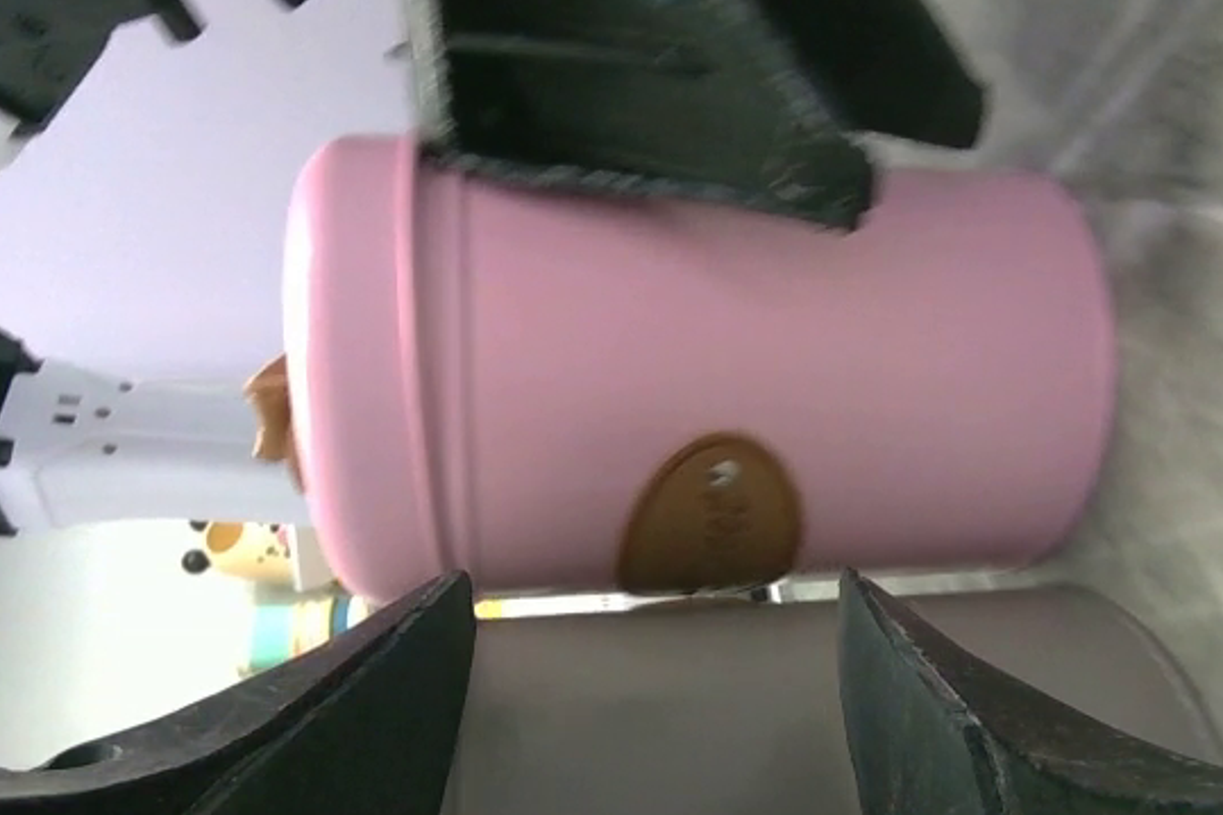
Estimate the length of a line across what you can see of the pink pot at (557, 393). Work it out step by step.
Real span ≈ 16.7 cm
Edges: (289, 368), (1112, 368)
Apparent span = 1112 − 289 = 823 px
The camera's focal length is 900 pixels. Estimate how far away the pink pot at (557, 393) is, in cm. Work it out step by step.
Distance from the camera = focal length × real span ÷ apparent span = 900 × 16.7 ÷ 823 = 18.3 cm
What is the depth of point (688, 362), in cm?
17.1
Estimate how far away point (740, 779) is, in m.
0.146
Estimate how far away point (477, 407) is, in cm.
16.7
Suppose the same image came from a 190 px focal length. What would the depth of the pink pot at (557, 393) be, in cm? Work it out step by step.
Distance from the camera = focal length × real span ÷ apparent span = 190 × 16.7 ÷ 823 = 3.9 cm
